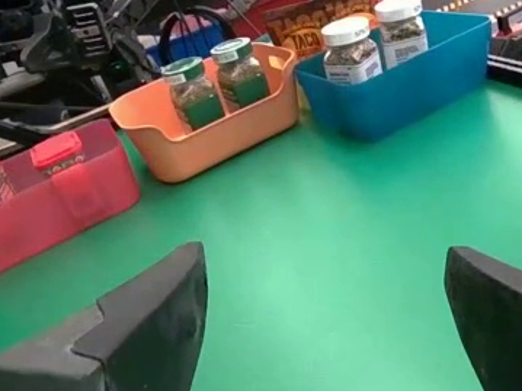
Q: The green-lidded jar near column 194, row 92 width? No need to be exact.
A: 43 mm
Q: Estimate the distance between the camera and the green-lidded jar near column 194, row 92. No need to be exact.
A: 484 mm
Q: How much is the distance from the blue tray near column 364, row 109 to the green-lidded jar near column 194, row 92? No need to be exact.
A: 174 mm
